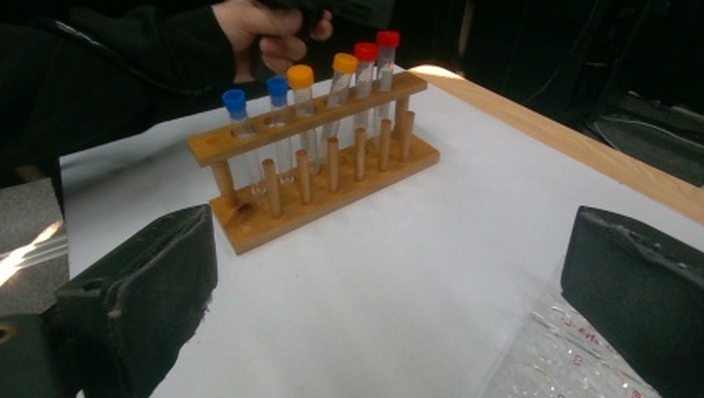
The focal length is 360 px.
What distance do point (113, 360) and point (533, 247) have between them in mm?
326

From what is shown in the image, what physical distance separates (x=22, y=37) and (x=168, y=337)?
34.5cm

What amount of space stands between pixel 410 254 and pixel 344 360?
0.352 feet

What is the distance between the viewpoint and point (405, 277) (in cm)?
29.2

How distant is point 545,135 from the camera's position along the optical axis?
0.49 metres

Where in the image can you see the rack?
(324, 158)

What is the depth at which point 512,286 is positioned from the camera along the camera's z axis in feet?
0.94

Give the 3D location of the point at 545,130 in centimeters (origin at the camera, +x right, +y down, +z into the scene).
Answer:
(27.2, -9.7, 50.0)

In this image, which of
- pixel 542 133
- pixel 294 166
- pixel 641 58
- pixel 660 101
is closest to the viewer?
pixel 294 166

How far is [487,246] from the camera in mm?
317

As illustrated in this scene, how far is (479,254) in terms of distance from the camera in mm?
309

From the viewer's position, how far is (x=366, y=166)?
1.246 feet

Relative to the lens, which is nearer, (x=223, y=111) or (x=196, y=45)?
(x=196, y=45)

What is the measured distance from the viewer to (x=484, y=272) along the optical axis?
0.969 ft

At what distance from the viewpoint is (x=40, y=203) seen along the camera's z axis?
133.1 cm

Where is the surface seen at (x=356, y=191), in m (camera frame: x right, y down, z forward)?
(0.006, -0.008, 0.354)

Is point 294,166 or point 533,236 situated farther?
point 294,166

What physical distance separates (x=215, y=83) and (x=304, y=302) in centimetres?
23.3
